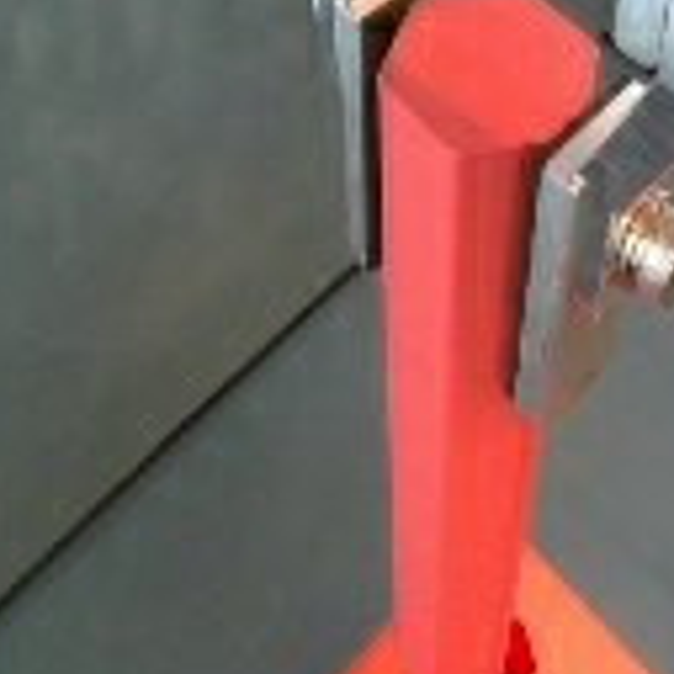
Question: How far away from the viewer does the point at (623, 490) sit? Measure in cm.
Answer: That's 44.7 cm.

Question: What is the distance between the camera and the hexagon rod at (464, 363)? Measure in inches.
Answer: Estimated at 5.6 in.

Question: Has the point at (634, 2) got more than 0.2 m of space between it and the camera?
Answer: no

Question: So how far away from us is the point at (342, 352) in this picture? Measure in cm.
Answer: Looks like 50.4 cm.

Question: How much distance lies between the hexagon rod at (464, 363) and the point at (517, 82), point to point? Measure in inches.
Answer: About 1.4 in.

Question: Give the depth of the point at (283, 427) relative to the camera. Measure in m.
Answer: That's 0.478 m.

